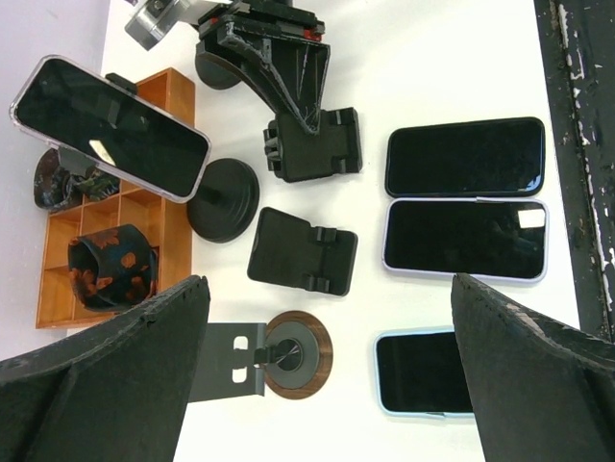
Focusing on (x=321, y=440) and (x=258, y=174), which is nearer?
(x=321, y=440)

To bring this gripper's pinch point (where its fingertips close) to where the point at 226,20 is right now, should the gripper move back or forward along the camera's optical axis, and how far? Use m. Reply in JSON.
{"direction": "forward", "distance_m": 0.177}

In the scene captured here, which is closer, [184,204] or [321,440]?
[321,440]

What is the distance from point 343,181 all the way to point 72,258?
335mm

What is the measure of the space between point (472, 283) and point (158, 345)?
9.2 centimetres

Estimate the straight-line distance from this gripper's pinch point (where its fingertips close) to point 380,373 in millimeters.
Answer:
281

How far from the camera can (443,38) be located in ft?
1.450

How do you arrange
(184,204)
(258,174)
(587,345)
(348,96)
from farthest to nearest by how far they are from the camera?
1. (184,204)
2. (258,174)
3. (348,96)
4. (587,345)

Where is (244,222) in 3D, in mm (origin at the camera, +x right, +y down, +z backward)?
(-77, -10, -523)

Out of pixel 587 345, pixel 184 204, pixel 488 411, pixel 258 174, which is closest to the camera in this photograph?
pixel 587 345

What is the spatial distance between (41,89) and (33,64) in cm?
44.8

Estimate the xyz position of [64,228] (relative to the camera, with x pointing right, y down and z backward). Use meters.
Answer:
(-0.380, -0.004, -0.675)

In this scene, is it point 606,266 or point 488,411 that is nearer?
point 488,411

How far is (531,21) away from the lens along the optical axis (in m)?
0.398

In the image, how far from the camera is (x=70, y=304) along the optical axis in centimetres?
66.7

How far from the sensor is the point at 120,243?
511 millimetres

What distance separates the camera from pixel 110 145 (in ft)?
1.188

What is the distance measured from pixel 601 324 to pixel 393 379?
18.3 cm

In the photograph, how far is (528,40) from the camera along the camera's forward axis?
396mm

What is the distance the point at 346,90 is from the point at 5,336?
0.584 metres

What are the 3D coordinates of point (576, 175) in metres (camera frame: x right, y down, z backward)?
(0.239, -0.049, -0.352)

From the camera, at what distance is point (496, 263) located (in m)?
0.361

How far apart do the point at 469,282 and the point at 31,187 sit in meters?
0.728

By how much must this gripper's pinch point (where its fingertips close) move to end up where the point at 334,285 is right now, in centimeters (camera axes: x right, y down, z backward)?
(2.2, 3.8, -29.0)

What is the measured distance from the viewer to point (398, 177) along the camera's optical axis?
42.7 cm

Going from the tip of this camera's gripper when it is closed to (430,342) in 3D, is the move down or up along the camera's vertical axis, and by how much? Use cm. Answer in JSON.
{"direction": "down", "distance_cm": 8.4}

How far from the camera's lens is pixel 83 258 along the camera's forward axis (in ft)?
1.679
